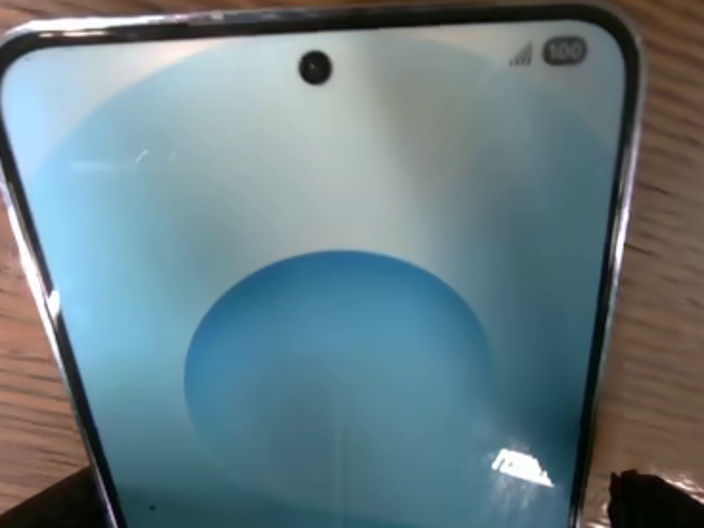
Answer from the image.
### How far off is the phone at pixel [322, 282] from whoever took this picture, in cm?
Roughly 7 centimeters

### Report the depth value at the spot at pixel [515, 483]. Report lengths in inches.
Roughly 3 inches

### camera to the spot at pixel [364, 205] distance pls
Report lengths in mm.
Roughly 69 millimeters

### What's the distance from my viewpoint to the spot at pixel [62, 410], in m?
Roughly 0.09 meters

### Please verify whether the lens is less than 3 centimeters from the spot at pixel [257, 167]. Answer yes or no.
No

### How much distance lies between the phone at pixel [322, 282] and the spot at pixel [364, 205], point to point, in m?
Roughly 0.01 meters

